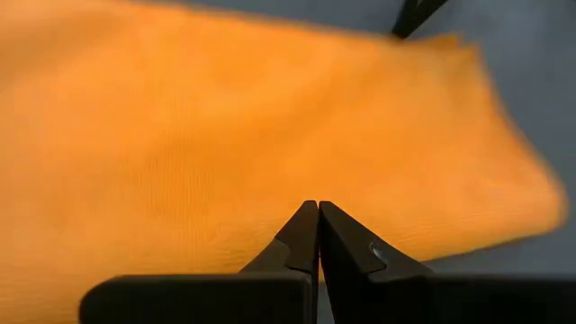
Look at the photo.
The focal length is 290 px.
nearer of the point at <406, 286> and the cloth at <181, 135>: point at <406, 286>
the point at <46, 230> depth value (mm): 118
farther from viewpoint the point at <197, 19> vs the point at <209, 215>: point at <197, 19>
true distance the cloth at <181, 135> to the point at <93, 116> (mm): 43
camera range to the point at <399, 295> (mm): 43
